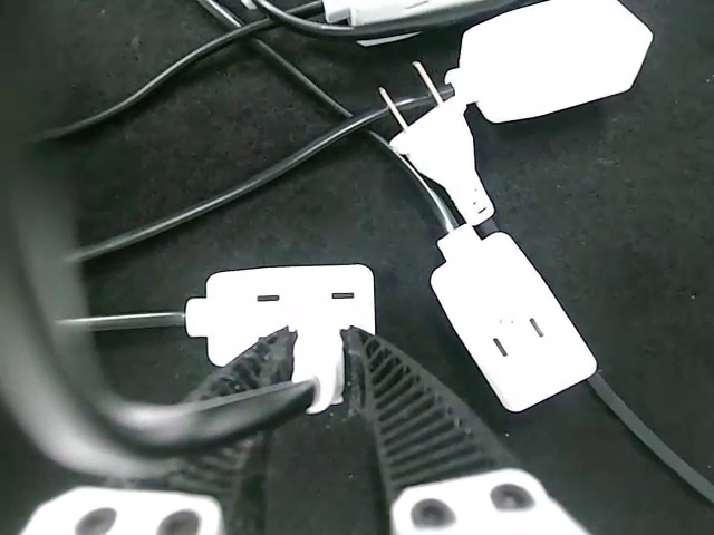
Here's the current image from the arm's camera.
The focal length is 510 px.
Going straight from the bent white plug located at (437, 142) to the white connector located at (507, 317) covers 0.057 meters.
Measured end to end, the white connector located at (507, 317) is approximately 0.057 meters.
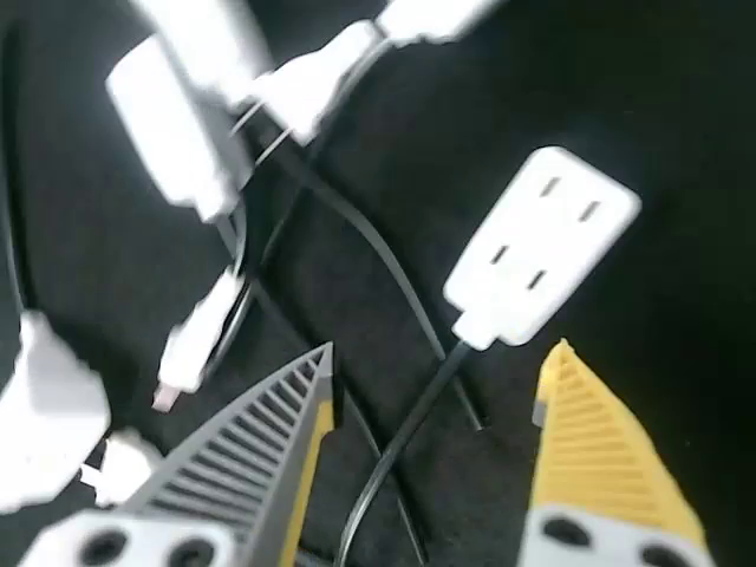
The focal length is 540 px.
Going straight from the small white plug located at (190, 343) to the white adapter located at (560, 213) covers 0.129 meters.
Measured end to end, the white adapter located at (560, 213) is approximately 0.060 meters.
